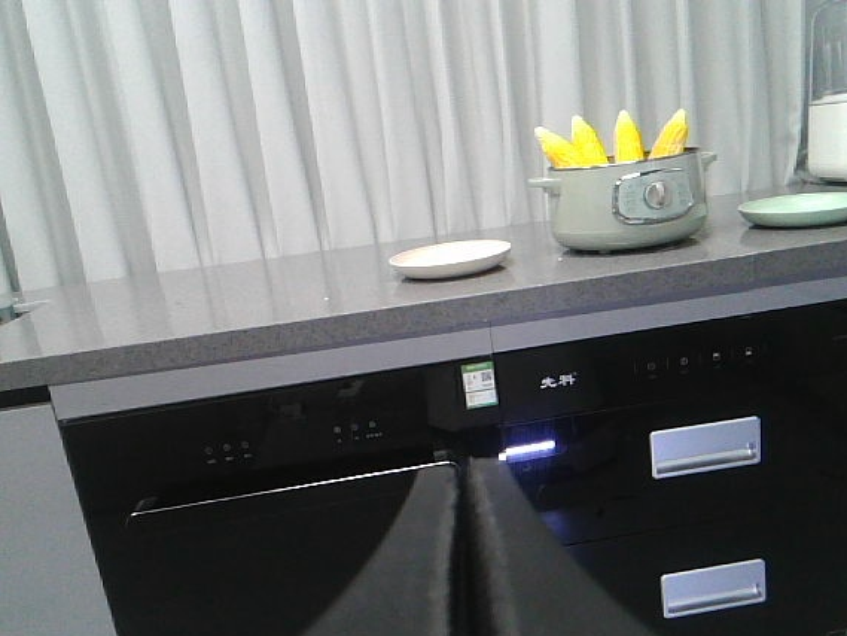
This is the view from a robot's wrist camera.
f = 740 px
To keep the corn in view, which half of the photo should you cover, the right or left?
left
Which side of centre would the corn appear on in a copy of this photo wrongly mirrored left-to-right twice, right or left?
right
